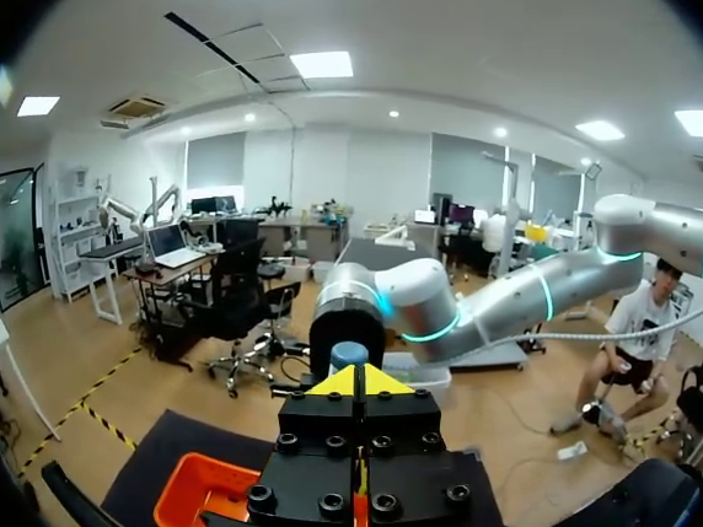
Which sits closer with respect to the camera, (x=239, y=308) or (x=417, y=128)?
(x=239, y=308)

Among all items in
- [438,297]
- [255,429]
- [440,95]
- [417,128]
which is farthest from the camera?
[417,128]

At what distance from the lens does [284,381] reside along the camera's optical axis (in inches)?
64.02

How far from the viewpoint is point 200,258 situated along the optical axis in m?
1.725

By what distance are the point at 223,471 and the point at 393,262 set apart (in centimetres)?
162.4

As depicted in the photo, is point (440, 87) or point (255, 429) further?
point (440, 87)

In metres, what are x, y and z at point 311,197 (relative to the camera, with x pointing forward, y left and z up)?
(4.746, 0.749, 1.243)

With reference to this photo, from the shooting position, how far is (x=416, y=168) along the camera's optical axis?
15.078 ft

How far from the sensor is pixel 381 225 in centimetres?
366.8

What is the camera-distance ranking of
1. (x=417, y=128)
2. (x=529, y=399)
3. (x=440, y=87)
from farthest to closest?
(x=417, y=128) > (x=440, y=87) > (x=529, y=399)

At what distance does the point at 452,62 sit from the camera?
5.967ft

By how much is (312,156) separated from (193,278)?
3195 mm

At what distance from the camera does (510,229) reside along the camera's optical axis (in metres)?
1.776

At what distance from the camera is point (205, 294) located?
6.860 feet

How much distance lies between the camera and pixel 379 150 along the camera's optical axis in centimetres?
453.5

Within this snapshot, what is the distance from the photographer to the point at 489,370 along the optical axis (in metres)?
1.712

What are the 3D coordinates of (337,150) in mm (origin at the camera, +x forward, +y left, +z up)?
(4486, 267, 2081)

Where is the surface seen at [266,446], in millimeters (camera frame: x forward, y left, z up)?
(389, 166, -347)

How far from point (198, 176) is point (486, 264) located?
627.0cm

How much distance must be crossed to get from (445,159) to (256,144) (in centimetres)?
381.3

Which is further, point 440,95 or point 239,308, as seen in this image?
point 440,95

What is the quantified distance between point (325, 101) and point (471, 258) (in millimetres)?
3533

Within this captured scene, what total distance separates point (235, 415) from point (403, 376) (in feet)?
3.439
